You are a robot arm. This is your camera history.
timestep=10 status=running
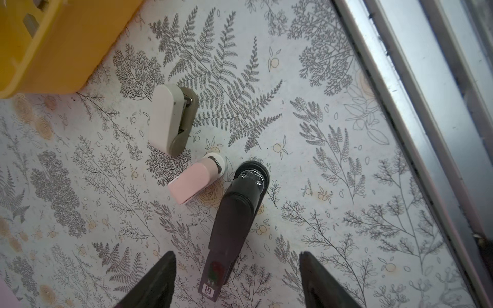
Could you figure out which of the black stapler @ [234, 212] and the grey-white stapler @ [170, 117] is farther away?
the grey-white stapler
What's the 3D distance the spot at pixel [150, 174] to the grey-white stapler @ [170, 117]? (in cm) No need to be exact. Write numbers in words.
ten centimetres
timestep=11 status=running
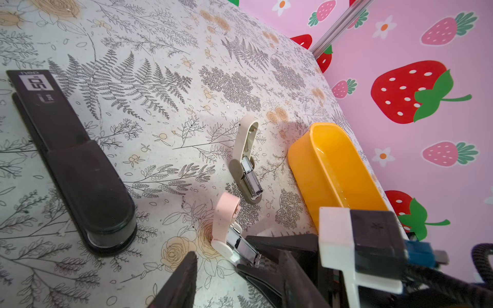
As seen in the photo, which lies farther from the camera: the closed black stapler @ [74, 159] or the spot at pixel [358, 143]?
the spot at pixel [358, 143]
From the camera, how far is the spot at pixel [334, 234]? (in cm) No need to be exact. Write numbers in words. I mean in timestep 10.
eighteen centimetres
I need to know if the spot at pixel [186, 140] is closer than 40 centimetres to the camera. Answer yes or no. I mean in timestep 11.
yes
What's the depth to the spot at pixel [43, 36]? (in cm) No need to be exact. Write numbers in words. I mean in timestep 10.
thirteen centimetres
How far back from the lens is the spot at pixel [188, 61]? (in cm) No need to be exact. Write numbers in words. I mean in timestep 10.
eighteen centimetres
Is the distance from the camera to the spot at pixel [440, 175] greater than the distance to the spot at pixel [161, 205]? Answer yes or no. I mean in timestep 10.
no
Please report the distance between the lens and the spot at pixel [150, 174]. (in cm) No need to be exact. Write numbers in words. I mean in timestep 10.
twenty-two centimetres
